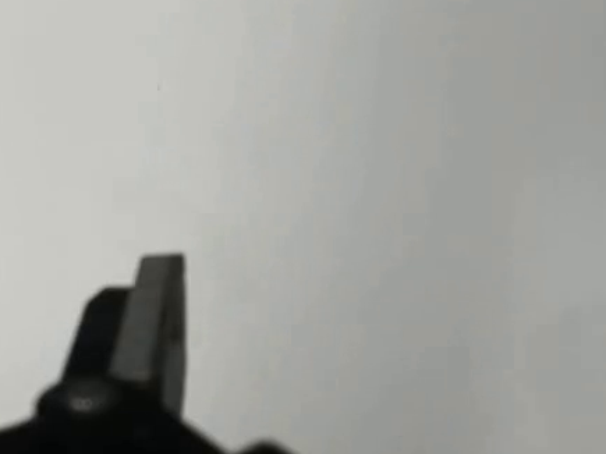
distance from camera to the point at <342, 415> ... 25.8in
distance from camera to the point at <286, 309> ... 25.2in
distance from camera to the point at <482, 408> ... 25.3in
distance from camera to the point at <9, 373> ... 26.9in
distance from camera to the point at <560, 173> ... 23.5in
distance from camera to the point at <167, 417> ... 4.5in
